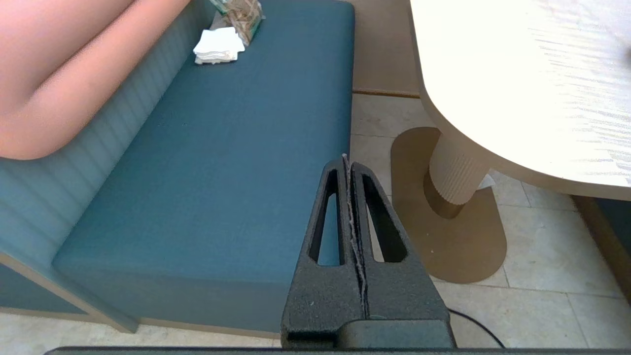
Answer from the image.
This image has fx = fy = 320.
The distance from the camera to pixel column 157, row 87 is 84.1 cm.
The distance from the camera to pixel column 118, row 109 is 70.4 cm.
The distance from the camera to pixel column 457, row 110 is 37.8 cm.
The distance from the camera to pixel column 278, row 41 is 104.1 cm.
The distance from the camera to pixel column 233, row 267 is 55.0 cm.
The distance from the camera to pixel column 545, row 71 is 44.3 cm.
